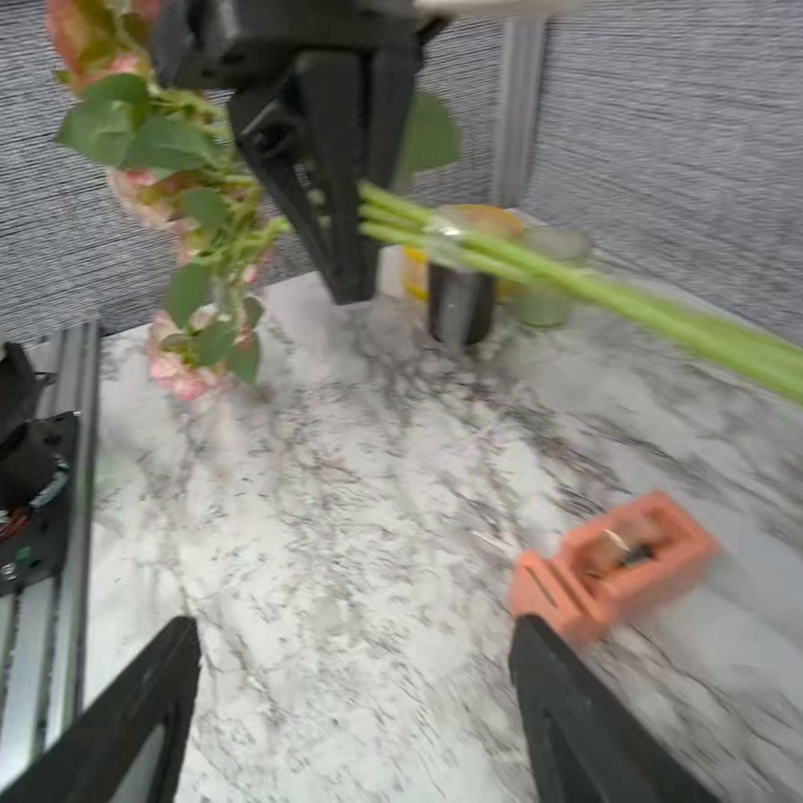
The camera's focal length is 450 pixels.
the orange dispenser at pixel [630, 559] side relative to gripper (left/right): Right
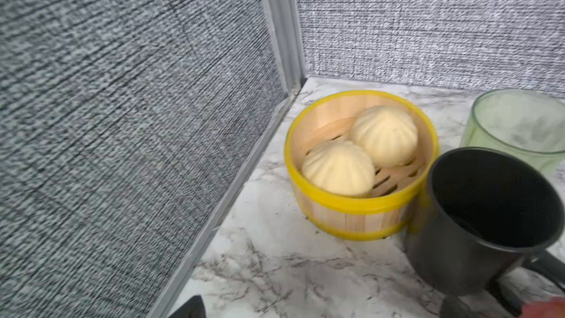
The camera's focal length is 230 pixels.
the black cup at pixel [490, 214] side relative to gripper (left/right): Right
